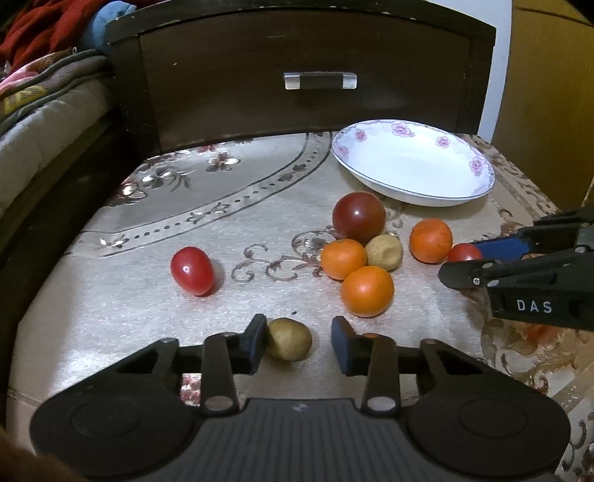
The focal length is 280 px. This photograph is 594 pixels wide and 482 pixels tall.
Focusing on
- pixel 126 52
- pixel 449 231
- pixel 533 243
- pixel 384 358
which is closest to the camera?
pixel 384 358

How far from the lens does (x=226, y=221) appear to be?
0.241 meters

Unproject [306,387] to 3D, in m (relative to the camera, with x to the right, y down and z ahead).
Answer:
(0.005, 0.073, 0.141)

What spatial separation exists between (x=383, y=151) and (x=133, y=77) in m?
0.339

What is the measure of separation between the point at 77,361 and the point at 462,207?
36.2cm

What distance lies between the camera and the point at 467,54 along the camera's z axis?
260 mm

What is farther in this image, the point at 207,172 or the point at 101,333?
the point at 207,172

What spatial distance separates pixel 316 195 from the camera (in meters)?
0.265

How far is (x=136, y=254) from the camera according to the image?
8.31 inches

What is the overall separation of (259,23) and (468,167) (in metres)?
0.302

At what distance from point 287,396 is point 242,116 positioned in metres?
0.329

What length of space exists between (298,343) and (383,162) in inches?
9.39

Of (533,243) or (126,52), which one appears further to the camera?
(126,52)

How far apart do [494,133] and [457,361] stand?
3.433 ft

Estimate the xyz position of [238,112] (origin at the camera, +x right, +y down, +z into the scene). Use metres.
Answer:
(-0.078, -0.189, 0.320)

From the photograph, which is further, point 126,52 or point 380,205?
point 126,52

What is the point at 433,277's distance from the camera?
19.1 centimetres

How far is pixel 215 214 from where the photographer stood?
0.812ft

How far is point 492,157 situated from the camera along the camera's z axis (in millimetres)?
324

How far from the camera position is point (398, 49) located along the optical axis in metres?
0.267

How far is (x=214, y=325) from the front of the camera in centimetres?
16.9

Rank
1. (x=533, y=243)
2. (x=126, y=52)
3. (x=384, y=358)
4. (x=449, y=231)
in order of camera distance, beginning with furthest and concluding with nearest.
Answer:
(x=126, y=52)
(x=449, y=231)
(x=533, y=243)
(x=384, y=358)

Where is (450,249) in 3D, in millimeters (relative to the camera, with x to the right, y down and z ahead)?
(115, -6, 186)
